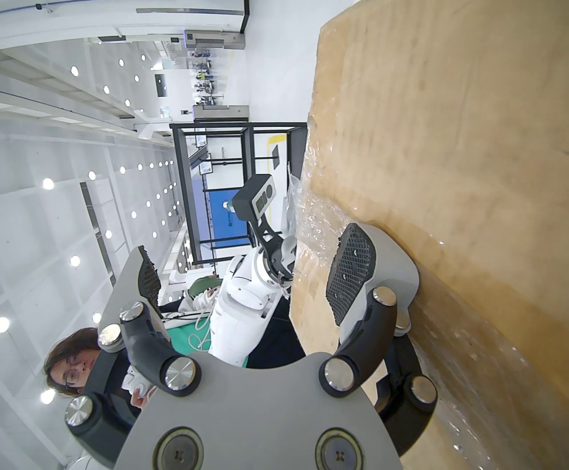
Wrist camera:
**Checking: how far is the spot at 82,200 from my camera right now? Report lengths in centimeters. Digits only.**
397.9

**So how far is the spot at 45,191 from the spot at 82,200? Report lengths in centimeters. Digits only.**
77.9

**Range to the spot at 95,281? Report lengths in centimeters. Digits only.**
412.9

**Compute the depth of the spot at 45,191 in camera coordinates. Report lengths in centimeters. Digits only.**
320.3

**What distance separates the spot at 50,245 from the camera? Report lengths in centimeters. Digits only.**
322.7

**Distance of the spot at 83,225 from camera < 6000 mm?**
yes

